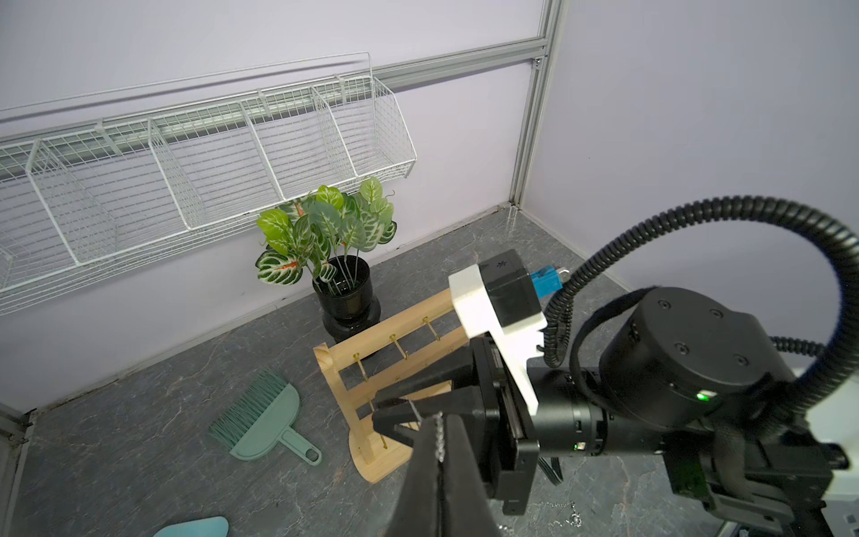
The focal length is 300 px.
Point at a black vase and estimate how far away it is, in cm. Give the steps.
Position in the image: (350, 310)
Endpoints: (320, 304), (372, 289)
Apparent size = √((372 - 320)² + (304 - 289)²) = 54 px
Actual size ≈ 8.4 cm
Depth = focal length × actual size / apparent size = 300 × 8.4 / 54 = 46.7 cm
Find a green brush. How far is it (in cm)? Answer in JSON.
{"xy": [255, 422], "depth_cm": 50.7}
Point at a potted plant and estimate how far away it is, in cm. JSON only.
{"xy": [329, 222], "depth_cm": 45.9}
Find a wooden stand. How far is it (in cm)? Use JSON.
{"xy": [380, 463], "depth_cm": 46.2}
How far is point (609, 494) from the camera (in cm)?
44.1
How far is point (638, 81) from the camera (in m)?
0.602
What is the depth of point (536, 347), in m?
0.185
